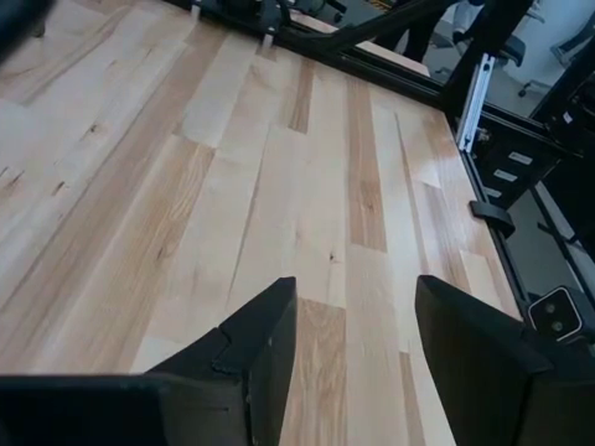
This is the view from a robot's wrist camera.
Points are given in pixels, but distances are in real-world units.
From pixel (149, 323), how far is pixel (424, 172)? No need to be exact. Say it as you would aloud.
three hundred eighty-three millimetres
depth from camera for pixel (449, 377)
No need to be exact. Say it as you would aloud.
eighty-four millimetres
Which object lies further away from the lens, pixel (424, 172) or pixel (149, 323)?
pixel (424, 172)
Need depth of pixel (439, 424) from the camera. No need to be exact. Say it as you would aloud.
two hundred seventy millimetres
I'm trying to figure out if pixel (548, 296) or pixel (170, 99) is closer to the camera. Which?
pixel (548, 296)
